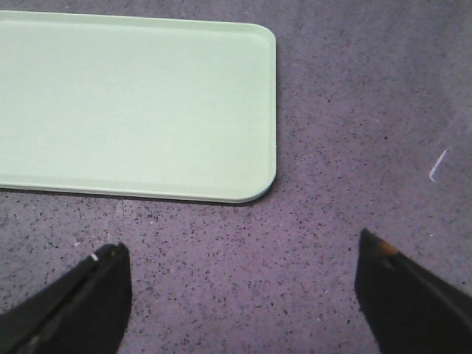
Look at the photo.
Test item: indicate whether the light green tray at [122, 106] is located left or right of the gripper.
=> Left.
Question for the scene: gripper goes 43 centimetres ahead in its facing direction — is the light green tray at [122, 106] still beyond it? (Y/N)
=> N
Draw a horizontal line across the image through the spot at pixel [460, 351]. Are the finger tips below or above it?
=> Above.
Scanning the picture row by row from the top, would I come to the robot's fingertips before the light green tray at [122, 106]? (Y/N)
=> N.
